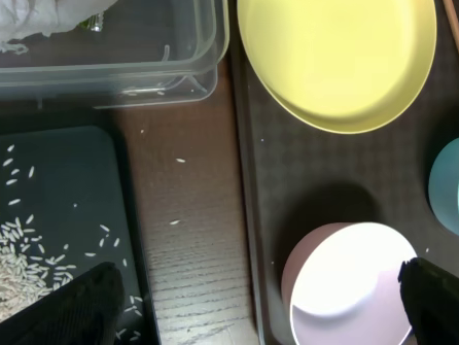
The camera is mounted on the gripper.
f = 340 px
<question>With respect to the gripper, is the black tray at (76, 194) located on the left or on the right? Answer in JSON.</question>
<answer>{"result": "left"}</answer>
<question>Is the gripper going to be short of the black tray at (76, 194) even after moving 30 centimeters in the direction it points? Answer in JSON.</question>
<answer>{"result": false}</answer>
